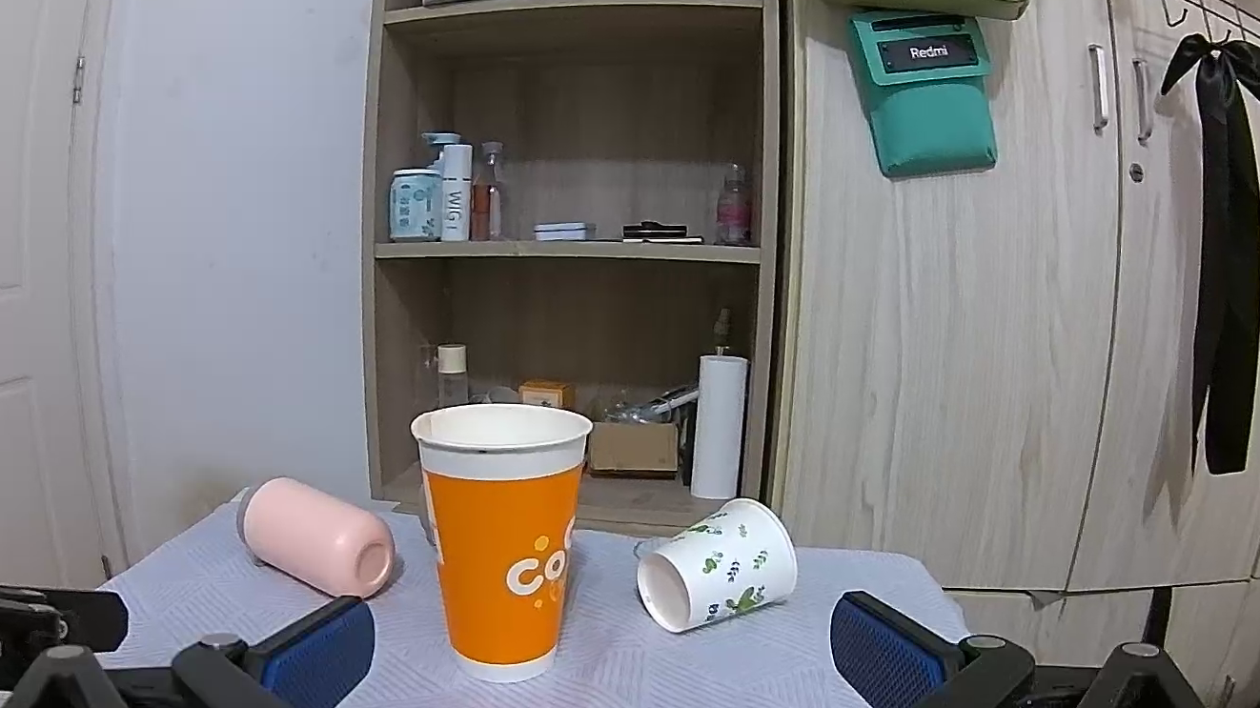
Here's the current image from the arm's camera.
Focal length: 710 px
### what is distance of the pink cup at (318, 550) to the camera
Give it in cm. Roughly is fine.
Roughly 42 cm.

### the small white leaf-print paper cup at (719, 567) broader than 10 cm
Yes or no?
No

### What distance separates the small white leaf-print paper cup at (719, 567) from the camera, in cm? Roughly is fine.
Its depth is about 40 cm.

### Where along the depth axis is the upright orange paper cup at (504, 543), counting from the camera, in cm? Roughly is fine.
It's 33 cm away.

